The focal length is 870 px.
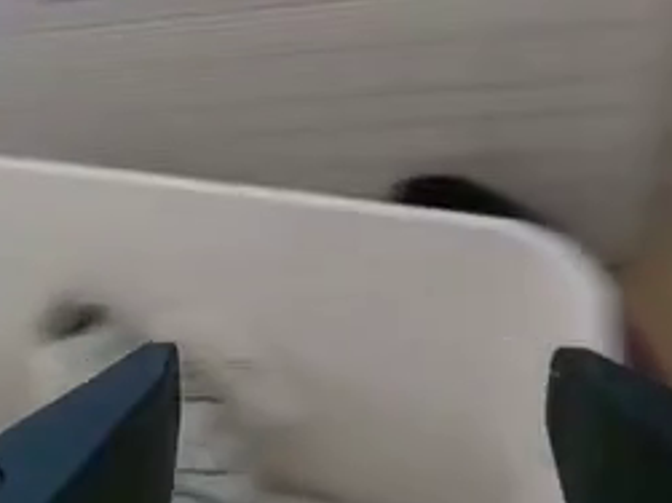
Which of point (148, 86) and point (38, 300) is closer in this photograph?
point (38, 300)

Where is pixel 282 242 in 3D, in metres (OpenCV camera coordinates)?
(-0.014, -0.003, 0.224)

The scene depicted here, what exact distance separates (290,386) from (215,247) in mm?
61

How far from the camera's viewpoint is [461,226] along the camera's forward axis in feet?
0.680

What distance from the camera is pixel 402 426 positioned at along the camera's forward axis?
0.898 feet

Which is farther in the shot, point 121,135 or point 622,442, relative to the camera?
point 121,135

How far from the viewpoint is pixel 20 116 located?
0.384m

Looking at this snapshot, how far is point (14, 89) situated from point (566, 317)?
268 mm

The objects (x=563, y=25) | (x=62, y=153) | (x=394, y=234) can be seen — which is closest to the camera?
(x=394, y=234)

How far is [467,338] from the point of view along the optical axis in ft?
0.769

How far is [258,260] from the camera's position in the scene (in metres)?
0.231

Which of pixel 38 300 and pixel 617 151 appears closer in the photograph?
pixel 38 300

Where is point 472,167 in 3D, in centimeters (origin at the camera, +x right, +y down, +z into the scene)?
(6.2, -3.9, 40.1)

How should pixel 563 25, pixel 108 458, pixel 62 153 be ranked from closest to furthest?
pixel 108 458
pixel 563 25
pixel 62 153

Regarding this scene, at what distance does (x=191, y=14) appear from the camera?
327 mm

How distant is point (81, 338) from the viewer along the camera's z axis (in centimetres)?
26.1

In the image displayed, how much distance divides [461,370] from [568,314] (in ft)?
0.170

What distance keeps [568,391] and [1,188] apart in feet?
0.595

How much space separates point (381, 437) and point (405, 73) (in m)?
0.149

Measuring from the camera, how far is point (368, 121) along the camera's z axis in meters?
0.378

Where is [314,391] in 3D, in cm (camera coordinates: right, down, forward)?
(-0.7, 4.3, 26.9)

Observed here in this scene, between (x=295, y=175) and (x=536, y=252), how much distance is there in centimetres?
22.2

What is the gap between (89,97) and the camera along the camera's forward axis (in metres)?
0.371
